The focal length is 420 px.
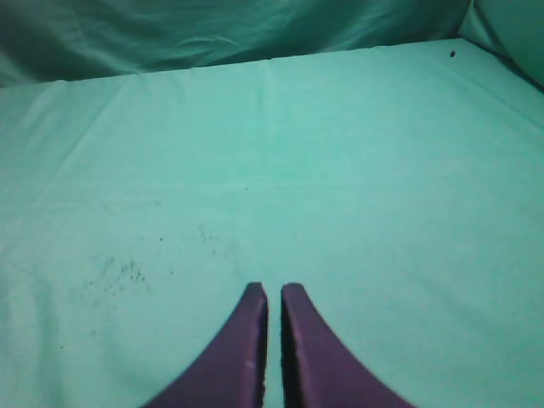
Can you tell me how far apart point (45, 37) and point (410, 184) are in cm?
68.7

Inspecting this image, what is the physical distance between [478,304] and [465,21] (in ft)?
1.655

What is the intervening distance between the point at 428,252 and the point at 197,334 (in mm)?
177

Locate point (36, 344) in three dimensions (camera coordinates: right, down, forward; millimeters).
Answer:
(-167, 110, 296)

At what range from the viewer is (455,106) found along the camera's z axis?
476mm

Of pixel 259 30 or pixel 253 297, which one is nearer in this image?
pixel 253 297

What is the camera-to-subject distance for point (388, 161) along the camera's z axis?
1.351ft

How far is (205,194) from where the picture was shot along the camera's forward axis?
0.412 metres

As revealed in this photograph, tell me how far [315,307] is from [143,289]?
0.135m

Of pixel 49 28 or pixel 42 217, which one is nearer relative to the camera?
pixel 42 217

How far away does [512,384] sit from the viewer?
0.230 meters

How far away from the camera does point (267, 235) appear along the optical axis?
352 mm

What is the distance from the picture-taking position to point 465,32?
62.9 centimetres

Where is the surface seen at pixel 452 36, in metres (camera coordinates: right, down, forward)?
(0.280, -0.240, 0.660)

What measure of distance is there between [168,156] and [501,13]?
45.7 centimetres

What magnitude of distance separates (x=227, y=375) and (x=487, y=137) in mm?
419

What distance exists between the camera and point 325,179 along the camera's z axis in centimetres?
40.2

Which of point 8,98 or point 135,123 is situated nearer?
point 135,123

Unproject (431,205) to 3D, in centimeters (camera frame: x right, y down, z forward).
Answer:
(13.3, 1.4, 35.3)

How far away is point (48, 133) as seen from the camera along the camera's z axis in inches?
22.59

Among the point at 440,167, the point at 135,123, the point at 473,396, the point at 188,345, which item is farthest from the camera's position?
the point at 135,123

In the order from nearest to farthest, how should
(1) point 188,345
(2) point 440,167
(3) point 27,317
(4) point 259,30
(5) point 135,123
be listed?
(1) point 188,345
(3) point 27,317
(2) point 440,167
(5) point 135,123
(4) point 259,30

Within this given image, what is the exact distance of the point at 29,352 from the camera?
0.292 metres
